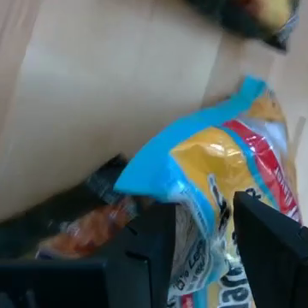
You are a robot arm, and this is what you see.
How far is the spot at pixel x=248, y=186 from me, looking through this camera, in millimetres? 113 mm
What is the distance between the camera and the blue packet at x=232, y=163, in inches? 4.2 in
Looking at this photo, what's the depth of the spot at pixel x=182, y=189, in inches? 3.5 in
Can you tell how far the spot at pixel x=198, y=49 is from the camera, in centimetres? 14.7 cm
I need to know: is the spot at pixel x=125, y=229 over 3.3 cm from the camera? yes
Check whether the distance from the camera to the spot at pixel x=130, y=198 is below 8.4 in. yes
